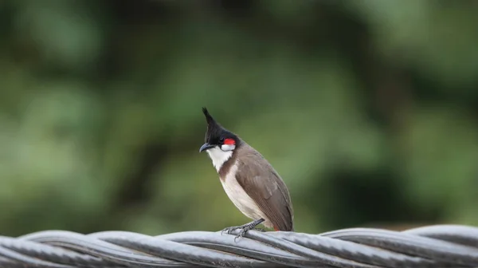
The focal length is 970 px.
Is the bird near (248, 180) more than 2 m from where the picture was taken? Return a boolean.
false

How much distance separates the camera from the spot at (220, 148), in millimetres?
approx. 946 mm

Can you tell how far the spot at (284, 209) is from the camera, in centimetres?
approx. 90.1 cm

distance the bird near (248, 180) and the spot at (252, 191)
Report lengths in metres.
approx. 0.011 m

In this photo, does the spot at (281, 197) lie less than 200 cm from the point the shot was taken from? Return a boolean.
true

